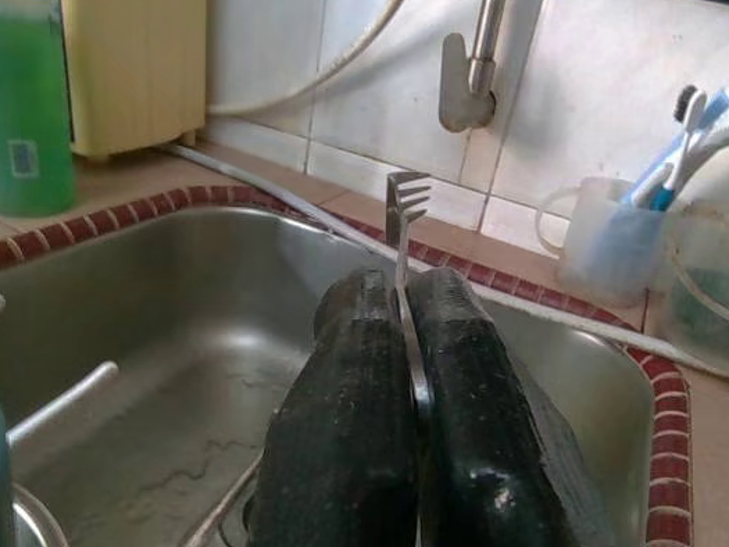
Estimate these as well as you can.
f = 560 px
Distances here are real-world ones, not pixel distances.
Query: Between the spot at (29, 261) and the spot at (40, 9), how far is it?
Result: Approximately 6.4 inches.
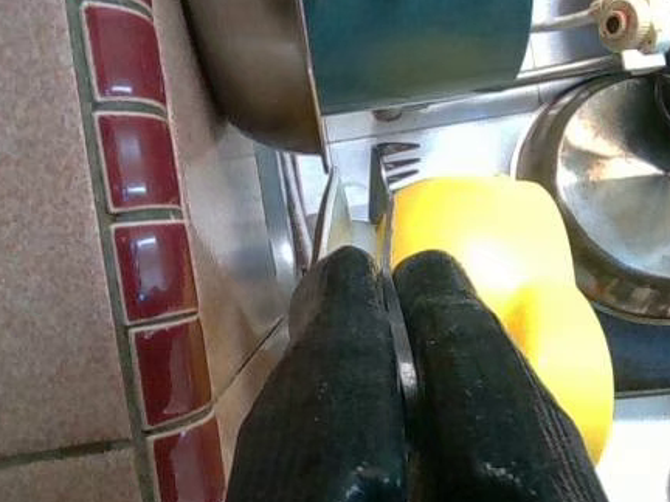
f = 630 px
Query: Between the spot at (106, 93) and the spot at (69, 335), how far is it?
Result: Approximately 1.8 inches.
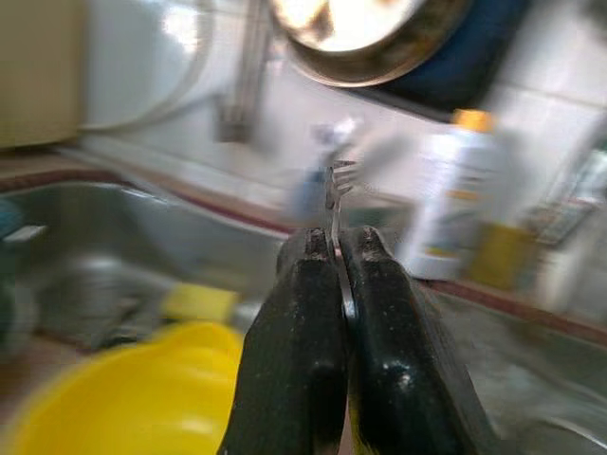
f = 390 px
Query: Between the spot at (406, 303) and the spot at (348, 59), how far is it?
Result: Approximately 18.9 inches.
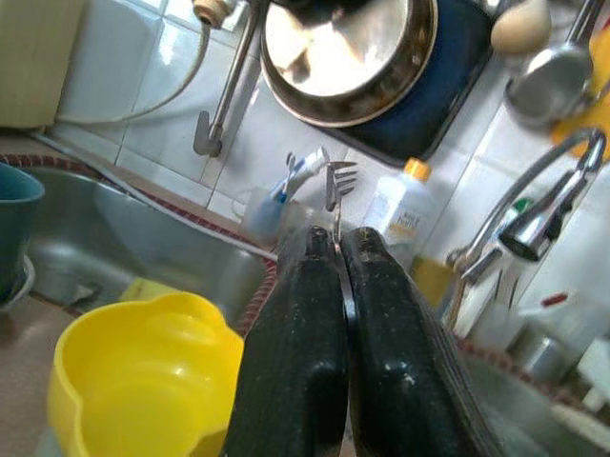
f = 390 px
Query: Between the spot at (48, 36) and the spot at (524, 312), how far is it?
Result: Approximately 34.1 inches.
